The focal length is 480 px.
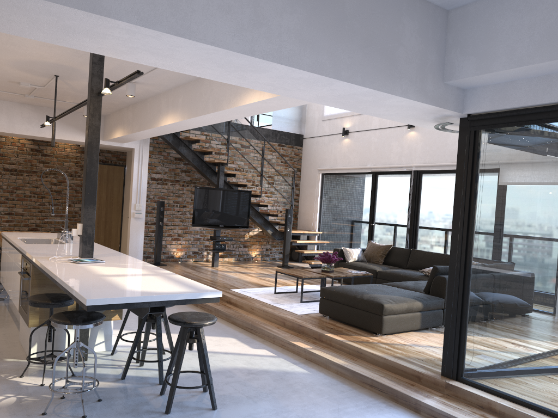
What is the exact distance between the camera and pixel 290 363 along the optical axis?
4516 millimetres

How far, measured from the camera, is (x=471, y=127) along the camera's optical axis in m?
3.65

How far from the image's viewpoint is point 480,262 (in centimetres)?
366

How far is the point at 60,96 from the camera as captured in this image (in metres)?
7.15

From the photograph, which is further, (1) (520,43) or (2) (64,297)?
(2) (64,297)

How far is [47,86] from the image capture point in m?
6.53

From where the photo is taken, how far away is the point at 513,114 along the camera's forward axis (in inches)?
132

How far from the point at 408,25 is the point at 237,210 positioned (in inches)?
252

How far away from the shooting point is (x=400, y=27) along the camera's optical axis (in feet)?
10.5

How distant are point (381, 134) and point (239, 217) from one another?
317cm

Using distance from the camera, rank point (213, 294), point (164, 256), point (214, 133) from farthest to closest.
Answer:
point (164, 256) > point (214, 133) > point (213, 294)

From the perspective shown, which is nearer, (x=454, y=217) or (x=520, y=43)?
(x=520, y=43)

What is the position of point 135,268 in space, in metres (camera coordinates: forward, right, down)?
(3.77, -1.12, 0.41)

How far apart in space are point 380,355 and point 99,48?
10.8 ft

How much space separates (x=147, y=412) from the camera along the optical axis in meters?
3.31

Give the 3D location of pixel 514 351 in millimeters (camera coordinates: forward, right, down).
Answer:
(3420, 1664, 956)

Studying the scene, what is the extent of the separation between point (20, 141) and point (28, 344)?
6545 mm

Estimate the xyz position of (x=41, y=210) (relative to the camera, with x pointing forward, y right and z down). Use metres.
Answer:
(9.80, -4.81, -0.12)

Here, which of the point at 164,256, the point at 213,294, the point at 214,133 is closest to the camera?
the point at 213,294

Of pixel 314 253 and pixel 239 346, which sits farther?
pixel 314 253

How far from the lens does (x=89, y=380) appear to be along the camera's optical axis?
12.5 ft

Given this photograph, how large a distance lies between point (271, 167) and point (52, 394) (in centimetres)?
696

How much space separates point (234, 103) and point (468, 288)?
2.78 m
